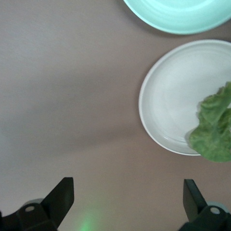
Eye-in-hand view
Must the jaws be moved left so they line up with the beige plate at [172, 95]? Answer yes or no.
No
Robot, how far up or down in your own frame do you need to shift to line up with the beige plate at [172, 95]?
8.5 centimeters up
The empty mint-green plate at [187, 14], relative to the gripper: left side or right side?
Right
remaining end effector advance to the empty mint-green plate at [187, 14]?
10.5 centimeters
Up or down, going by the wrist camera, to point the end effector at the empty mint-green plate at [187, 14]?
Up
